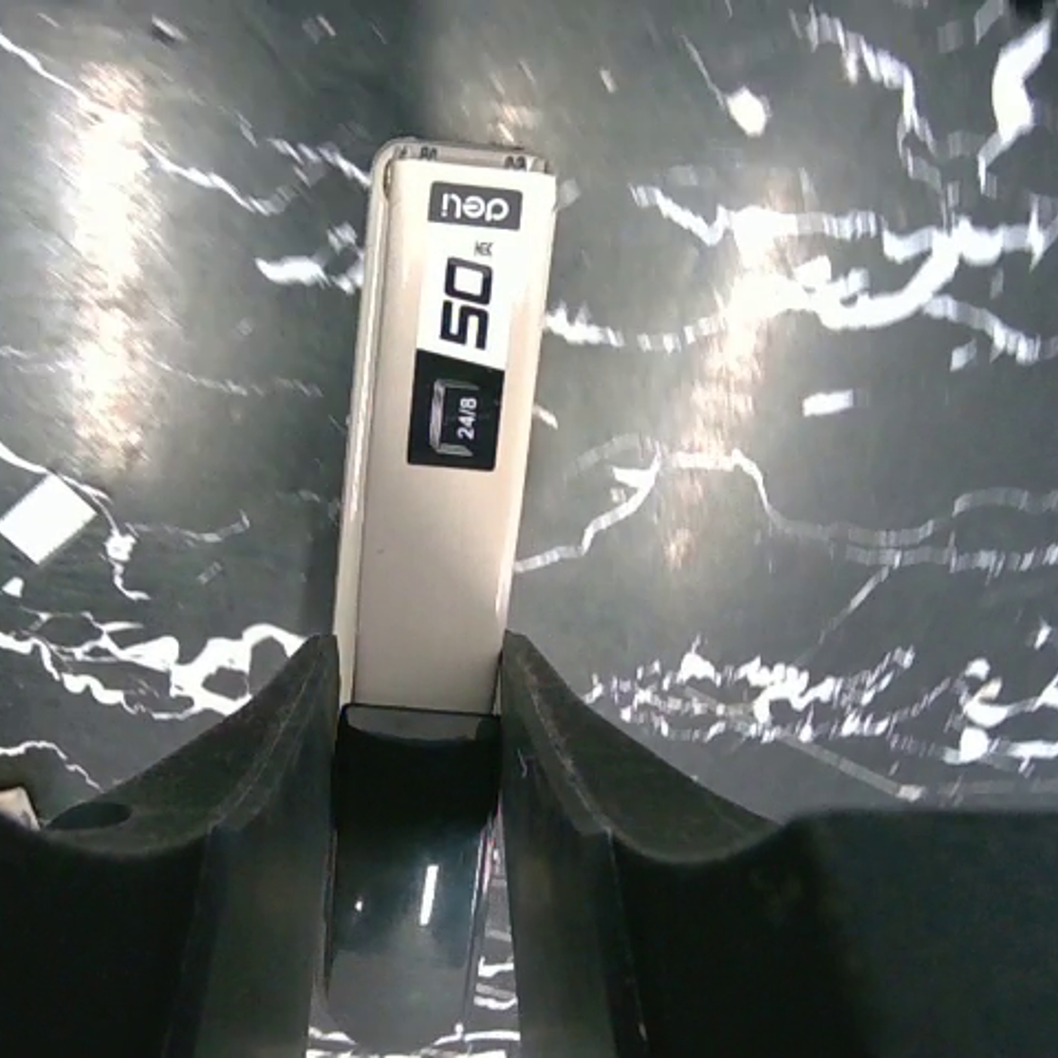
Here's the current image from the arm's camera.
Distance of the small white scrap at column 51, row 516 from the lens? In cm, please. Round it. Format: JSON

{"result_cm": 18}

